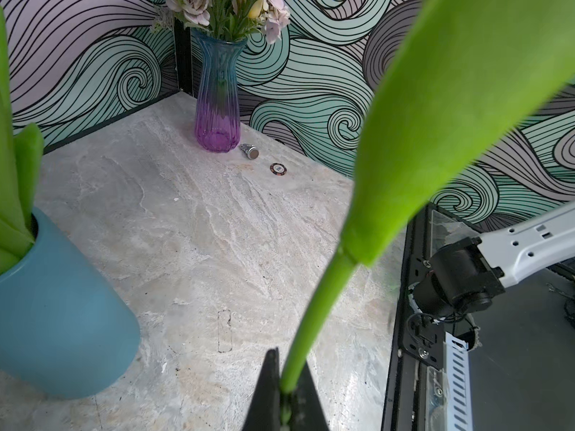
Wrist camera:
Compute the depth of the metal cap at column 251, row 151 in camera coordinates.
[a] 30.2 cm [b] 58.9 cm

[b]

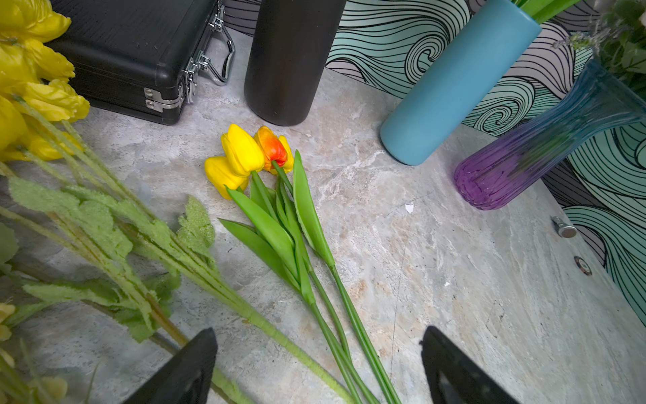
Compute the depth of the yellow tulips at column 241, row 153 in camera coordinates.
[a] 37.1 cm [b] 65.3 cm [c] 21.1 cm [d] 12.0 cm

[c]

